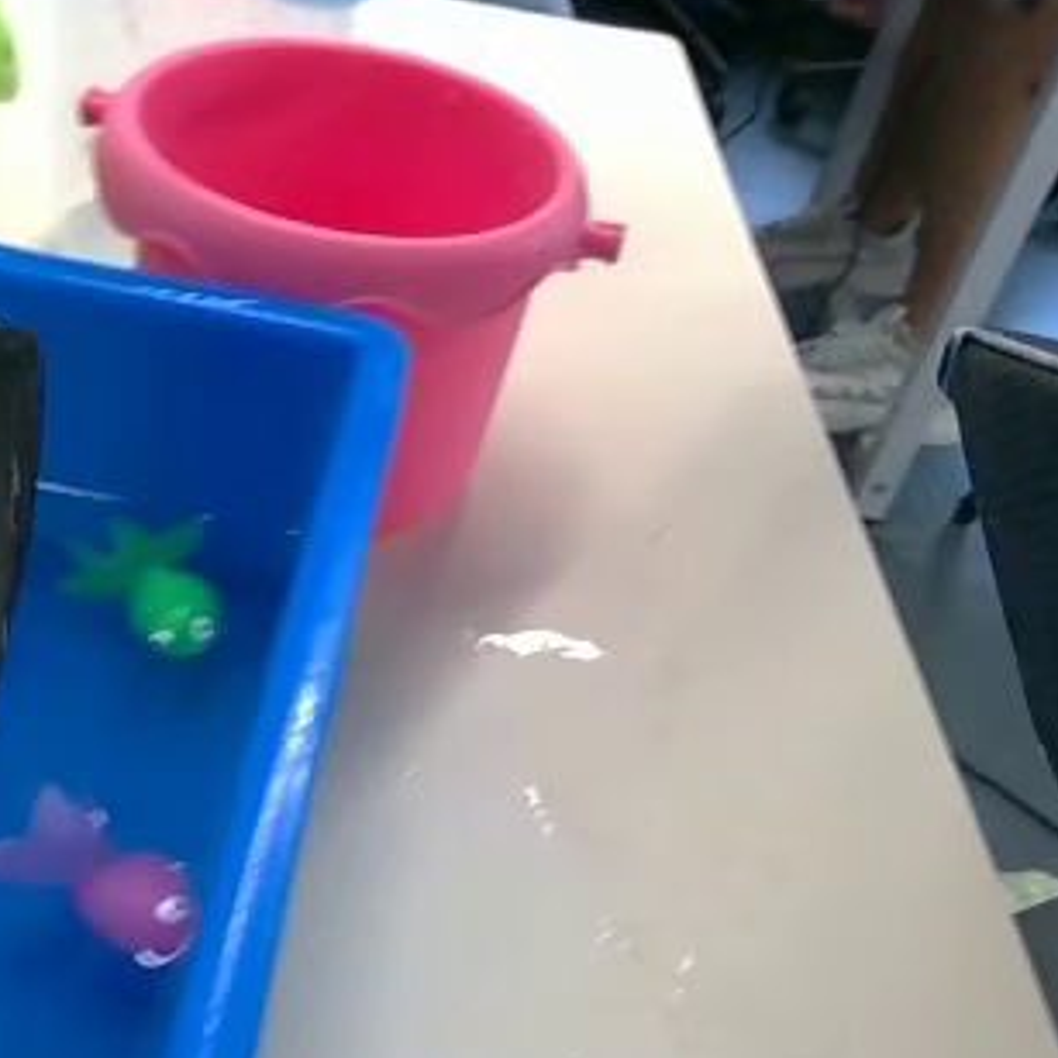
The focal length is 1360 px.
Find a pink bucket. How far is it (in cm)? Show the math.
Location: (367, 180)
Opposite edges: (213, 49), (505, 370)
Size in the image = √((505 − 213)² + (370 − 49)²) = 434 px
Actual size ≈ 11.2 cm
Depth = focal length × actual size ÷ size in the image = 1360 × 11.2 ÷ 434 = 35.1 cm
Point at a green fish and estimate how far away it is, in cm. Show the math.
Location: (143, 570)
Opposite edges: (67, 589), (211, 589)
Size in the image = 211 − 67 = 144 px
Actual size ≈ 3.3 cm
Depth = focal length × actual size ÷ size in the image = 1360 × 3.3 ÷ 144 = 31.2 cm
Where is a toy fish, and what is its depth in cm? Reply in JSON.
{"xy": [136, 904], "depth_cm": 22.4}
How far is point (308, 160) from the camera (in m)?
0.366
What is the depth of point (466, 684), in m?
0.313
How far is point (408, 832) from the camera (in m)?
0.274
